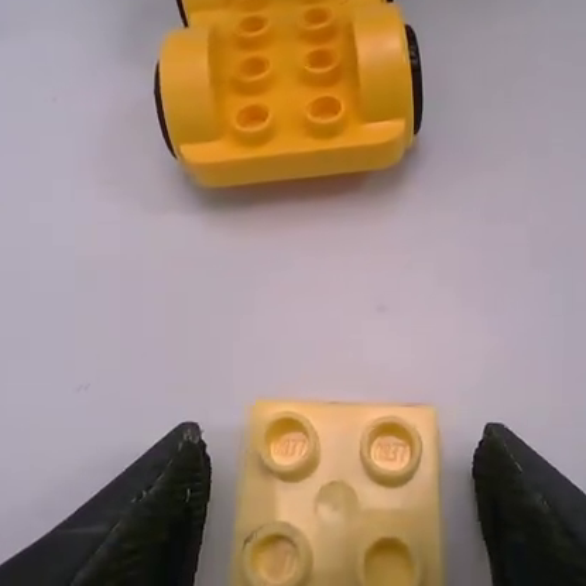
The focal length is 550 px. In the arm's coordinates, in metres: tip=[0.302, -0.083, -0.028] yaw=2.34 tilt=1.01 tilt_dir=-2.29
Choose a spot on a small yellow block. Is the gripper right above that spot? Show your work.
Small yellow block: at (339, 507)
Spot straight below the gripper: (338, 452)
Gap right in the image ~ 0.001 m
Gap up in the image ~ -0.009 m
Image right, in the arm's axes = (cos(yaw), sin(yaw)) = (cos(2.34), sin(2.34)) = (-0.696, 0.718)
Image up, in the arm's axes = (-sin(yaw), cos(yaw)) = (-0.718, -0.696)
Move = gap right * image right + gap up * image up = 0.001 * (-0.696, 0.718) + (-0.009) * (-0.718, -0.696) = (0.006, 0.007) m
New position = tip + move = (0.302, -0.083) + (0.006, 0.007) = (0.308, -0.076) m
Length of the move = sqrt(0.006**2 + 0.007**2) = 0.009 m
Lined up (within 0.02 m)? 0.009 < 0.02, so yes
